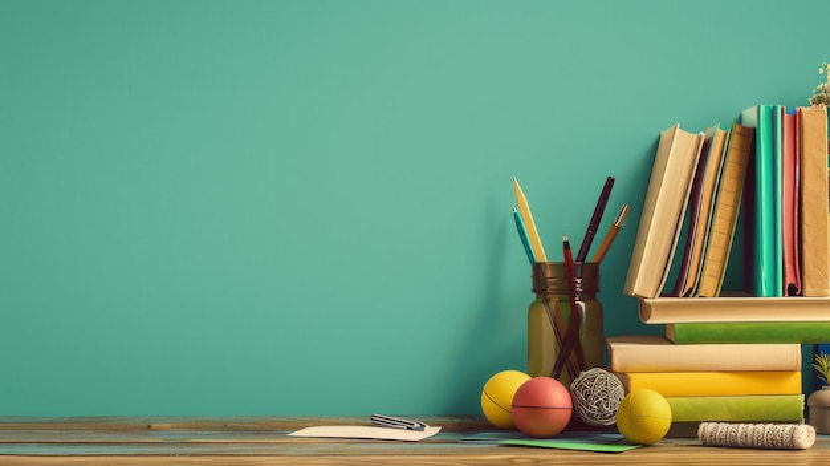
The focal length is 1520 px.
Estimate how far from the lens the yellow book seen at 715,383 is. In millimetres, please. Approx. 1630 millimetres.
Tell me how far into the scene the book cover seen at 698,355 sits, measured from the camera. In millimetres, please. Approx. 1636 millimetres.
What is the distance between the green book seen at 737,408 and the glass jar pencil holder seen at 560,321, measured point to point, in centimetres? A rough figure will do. Approx. 22 centimetres.
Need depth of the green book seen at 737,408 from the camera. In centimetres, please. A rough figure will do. Approx. 163 centimetres.
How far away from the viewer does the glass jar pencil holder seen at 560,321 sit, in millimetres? Approx. 1726 millimetres.
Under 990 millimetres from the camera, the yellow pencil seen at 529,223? No.
